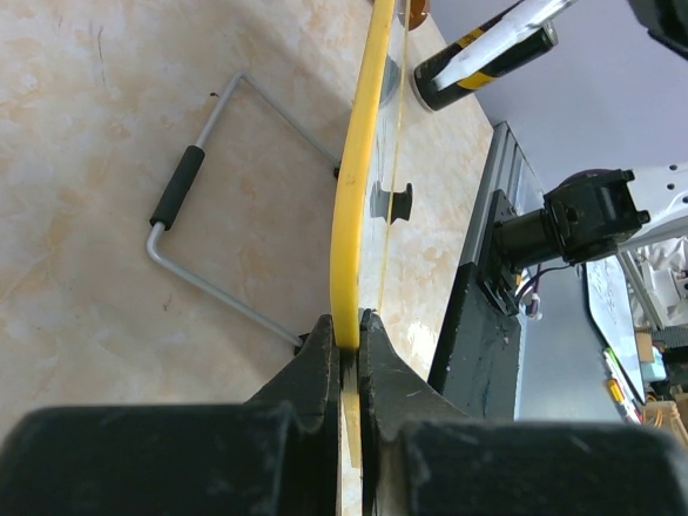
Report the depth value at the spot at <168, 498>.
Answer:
Depth: 3.6 cm.
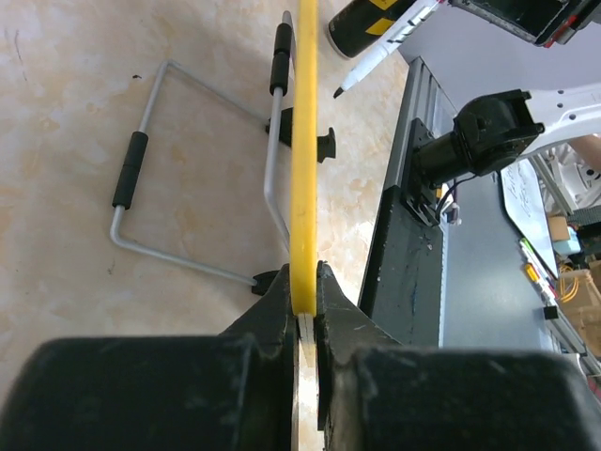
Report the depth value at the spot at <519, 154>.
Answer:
Depth: 45.2 cm.
